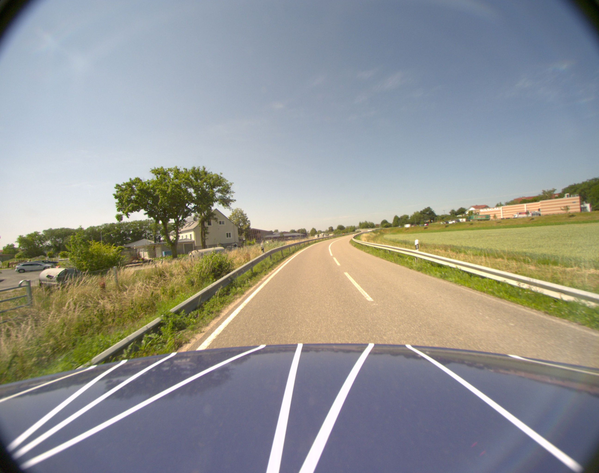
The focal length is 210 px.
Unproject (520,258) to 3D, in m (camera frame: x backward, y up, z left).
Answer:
(-12.95, -1.18, -13.54)

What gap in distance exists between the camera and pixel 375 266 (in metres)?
11.2

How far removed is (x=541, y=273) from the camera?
1002cm

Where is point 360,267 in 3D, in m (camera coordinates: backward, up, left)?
(-10.75, -1.46, -3.07)

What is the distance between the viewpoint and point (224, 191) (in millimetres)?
44868

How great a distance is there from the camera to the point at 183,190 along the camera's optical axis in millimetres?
30594

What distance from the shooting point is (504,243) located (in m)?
19.7

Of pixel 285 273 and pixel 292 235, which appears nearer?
pixel 285 273

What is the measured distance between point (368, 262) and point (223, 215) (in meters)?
46.2

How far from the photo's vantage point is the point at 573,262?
33.6 ft

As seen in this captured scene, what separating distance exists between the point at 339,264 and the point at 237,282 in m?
6.74

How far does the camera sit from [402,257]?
44.7 ft

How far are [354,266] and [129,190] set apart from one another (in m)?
33.7

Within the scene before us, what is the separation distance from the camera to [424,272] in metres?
8.56

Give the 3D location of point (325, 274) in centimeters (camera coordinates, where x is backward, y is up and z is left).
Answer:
(-910, -153, -107)

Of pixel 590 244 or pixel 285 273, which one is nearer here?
pixel 285 273

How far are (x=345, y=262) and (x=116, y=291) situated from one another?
10.7 m

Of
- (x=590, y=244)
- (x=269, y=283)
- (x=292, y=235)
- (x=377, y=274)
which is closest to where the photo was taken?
(x=269, y=283)

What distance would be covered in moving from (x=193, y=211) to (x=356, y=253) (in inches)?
1120

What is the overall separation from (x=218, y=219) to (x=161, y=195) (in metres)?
21.1

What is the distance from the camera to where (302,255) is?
57.2ft

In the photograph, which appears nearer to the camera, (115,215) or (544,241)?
(544,241)

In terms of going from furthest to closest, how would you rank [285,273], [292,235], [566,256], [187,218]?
1. [292,235]
2. [187,218]
3. [566,256]
4. [285,273]
